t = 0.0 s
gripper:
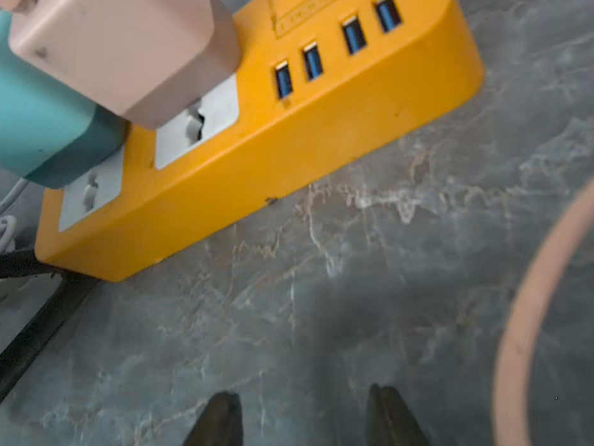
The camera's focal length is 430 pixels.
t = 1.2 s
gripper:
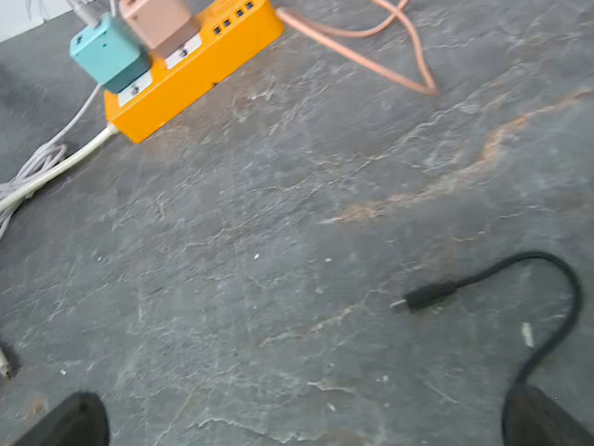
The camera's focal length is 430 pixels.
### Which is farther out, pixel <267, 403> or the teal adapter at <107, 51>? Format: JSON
{"value": "teal adapter at <107, 51>"}

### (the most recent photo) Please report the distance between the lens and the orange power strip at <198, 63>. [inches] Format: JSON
{"value_in": 12.8}

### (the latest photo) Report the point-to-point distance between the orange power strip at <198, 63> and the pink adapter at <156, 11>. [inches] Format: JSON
{"value_in": 1.8}

